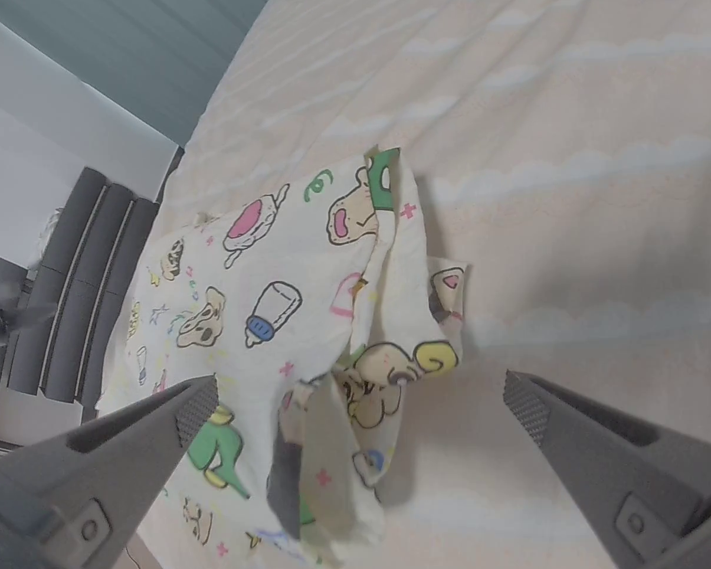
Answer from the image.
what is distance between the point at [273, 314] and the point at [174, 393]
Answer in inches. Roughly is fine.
3 inches
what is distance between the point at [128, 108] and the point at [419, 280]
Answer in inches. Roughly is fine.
87 inches
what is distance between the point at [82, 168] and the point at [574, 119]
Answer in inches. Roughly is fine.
80 inches
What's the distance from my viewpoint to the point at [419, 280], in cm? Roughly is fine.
12 centimetres
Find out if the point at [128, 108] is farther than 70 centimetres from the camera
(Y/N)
Y
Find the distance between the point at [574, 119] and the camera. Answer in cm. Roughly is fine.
13 centimetres
